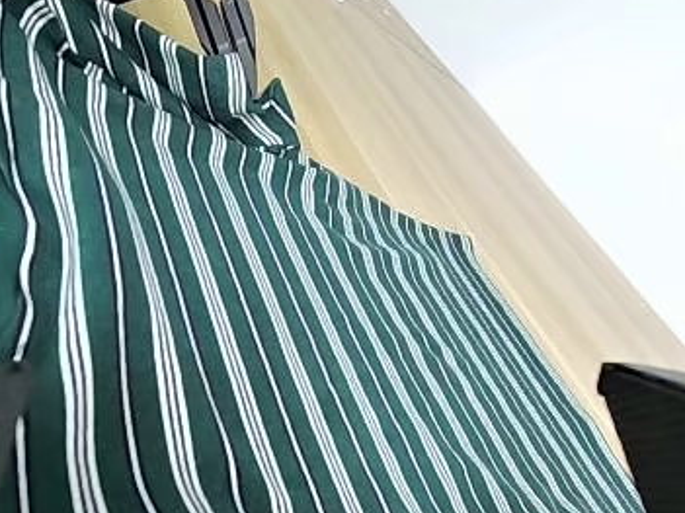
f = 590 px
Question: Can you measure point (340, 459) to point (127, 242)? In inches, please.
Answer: Estimated: 5.0 inches.

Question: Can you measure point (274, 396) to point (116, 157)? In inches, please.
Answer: Estimated: 5.3 inches.

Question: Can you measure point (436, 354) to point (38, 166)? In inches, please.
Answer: Estimated: 9.5 inches.

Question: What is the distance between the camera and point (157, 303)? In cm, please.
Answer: About 23.0 centimetres.

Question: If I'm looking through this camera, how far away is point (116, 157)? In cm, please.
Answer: It's about 27.5 centimetres away.

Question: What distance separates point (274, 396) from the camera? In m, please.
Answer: Roughly 0.240 metres from the viewpoint.

